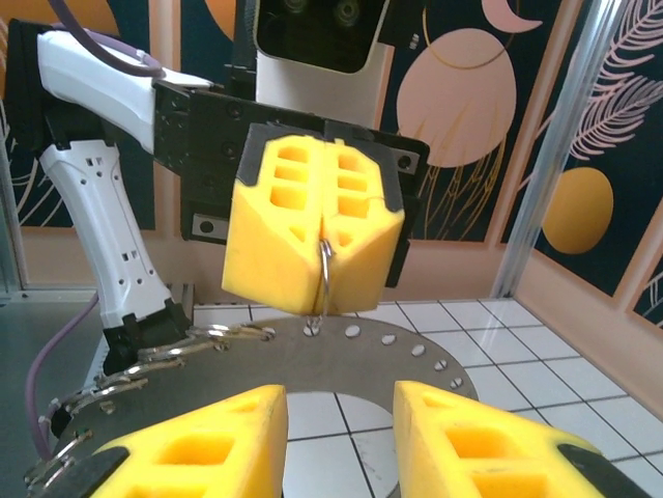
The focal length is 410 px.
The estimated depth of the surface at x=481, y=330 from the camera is 0.80 m.
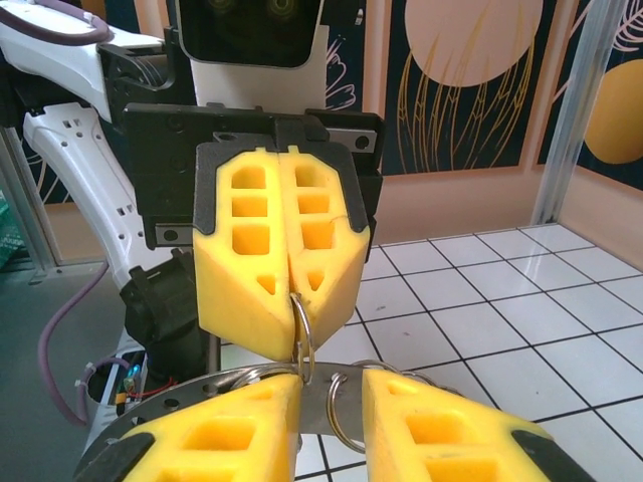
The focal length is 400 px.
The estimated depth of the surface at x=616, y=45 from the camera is 0.71 m.
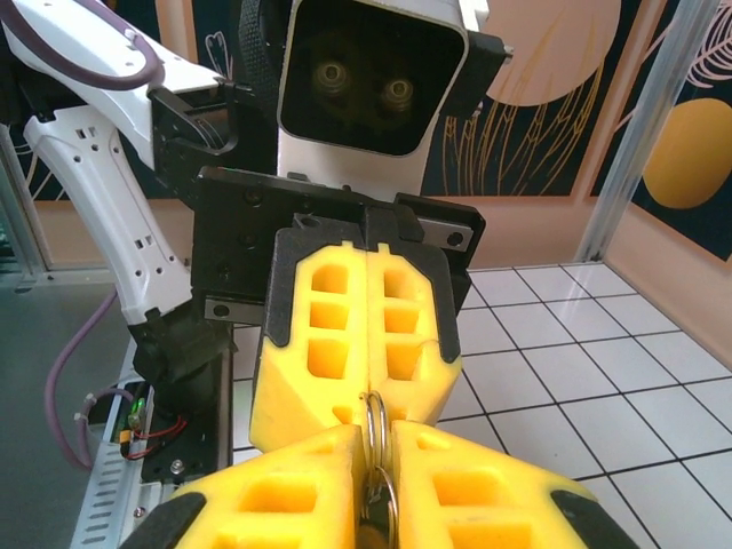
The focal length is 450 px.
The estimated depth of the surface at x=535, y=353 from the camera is 0.65 m.
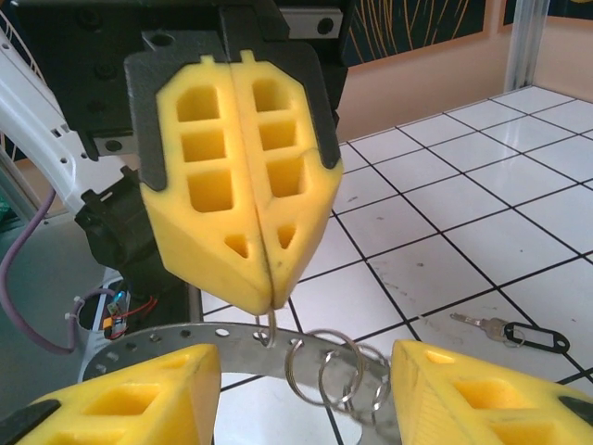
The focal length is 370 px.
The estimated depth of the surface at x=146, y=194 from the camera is 0.08 m.
